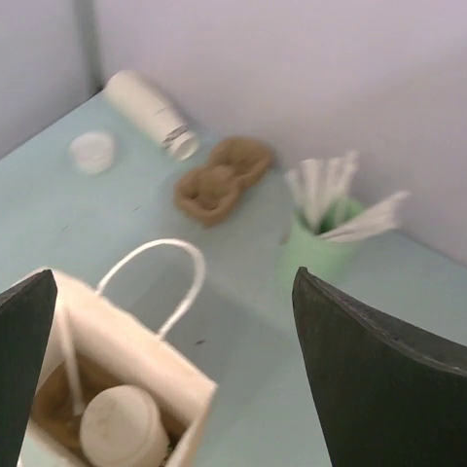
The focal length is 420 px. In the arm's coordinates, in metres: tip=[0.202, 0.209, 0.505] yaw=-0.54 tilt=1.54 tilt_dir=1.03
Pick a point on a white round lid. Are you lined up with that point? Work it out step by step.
White round lid: at (120, 432)
Spot straight below the gripper: below the picture
Gap right in the picture ≈ -0.058 m
Gap up in the picture ≈ 0.025 m
Picture right, in the arm's axes = (cos(yaw), sin(yaw)) = (cos(-0.54), sin(-0.54)) = (0.858, -0.514)
Picture up, in the arm's axes = (-sin(yaw), cos(yaw)) = (0.514, 0.858)
Move = gap right · picture right + gap up · picture up = -0.058 · (0.858, -0.514) + 0.025 · (0.514, 0.858) = (-0.037, 0.051) m
Target = tip + move = (0.202, 0.209) + (-0.037, 0.051) = (0.165, 0.260) m
Length of the move = √((-0.037)² + 0.051²) = 0.063 m
Lined up (within 0.02 m)? 0.063 ≥ 0.02, so no
